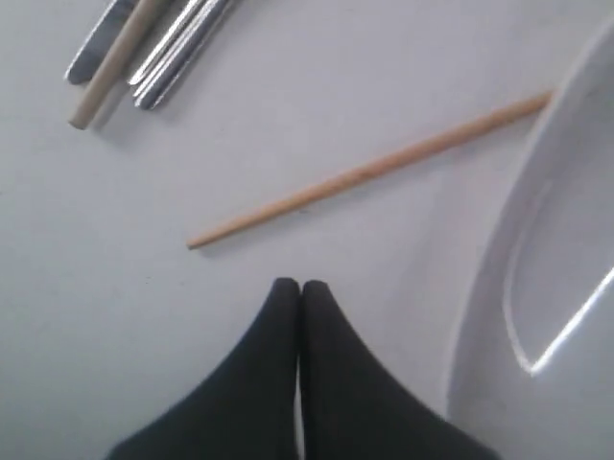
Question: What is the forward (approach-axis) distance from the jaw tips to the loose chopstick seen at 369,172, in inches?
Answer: 4.8 in

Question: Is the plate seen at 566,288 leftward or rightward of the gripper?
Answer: Right

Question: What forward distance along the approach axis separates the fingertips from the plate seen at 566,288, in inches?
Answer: 4.5 in

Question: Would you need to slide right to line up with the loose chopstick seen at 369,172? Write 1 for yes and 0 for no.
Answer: 1

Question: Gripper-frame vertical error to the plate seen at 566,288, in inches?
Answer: 2.0 in down

